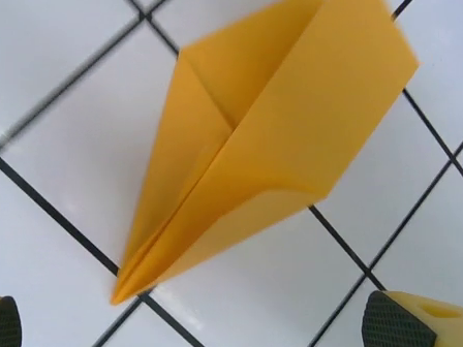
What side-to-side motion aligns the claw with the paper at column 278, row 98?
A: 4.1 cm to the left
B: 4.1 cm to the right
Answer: B
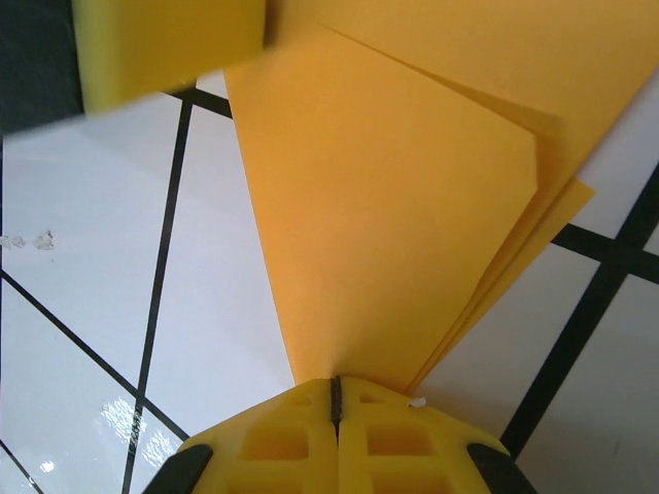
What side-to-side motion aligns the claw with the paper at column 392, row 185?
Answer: 1.0 cm to the right.
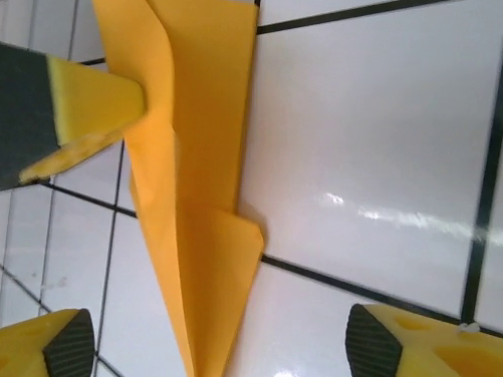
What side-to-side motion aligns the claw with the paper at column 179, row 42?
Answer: 1.7 cm to the left.
